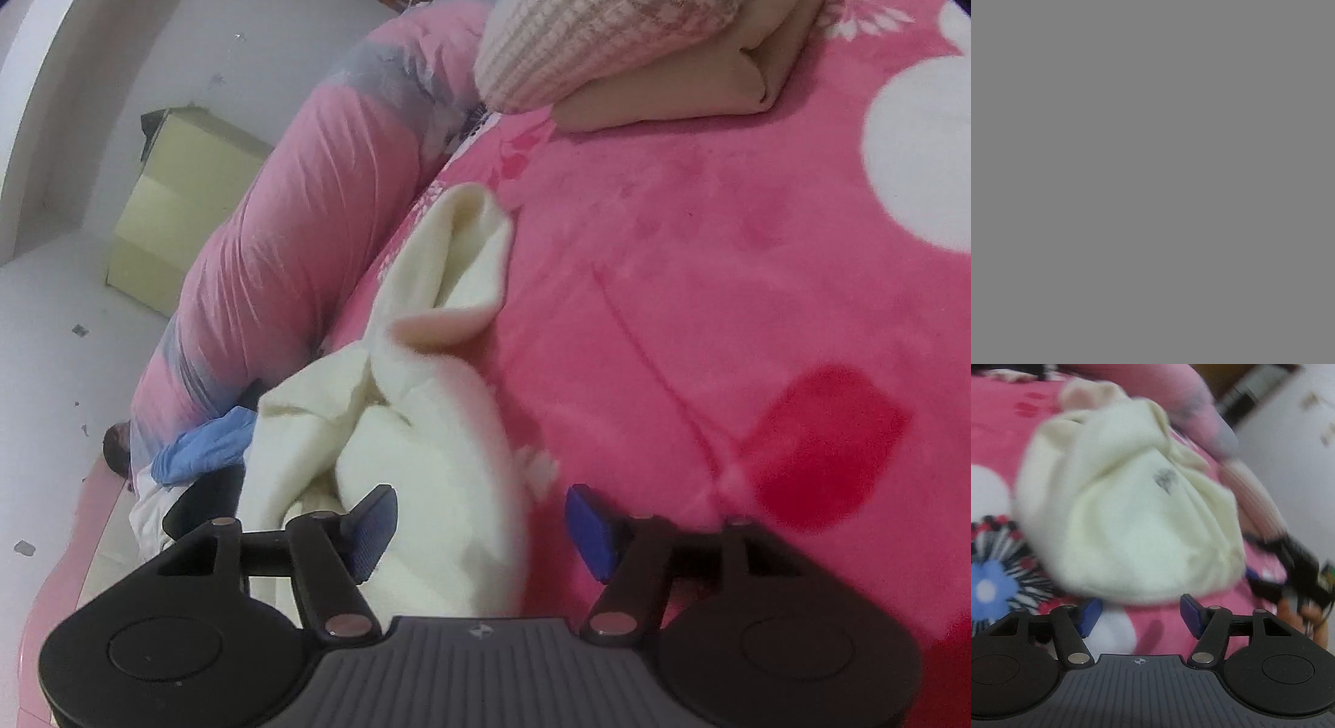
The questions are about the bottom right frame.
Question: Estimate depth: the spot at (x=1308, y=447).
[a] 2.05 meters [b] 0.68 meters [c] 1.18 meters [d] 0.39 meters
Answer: c

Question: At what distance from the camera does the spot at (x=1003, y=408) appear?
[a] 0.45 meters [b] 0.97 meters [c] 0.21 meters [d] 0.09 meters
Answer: c

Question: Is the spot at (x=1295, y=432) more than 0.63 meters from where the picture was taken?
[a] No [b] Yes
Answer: b

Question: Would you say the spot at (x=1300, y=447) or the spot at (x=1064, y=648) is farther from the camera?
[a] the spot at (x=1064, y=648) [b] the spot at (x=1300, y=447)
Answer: b

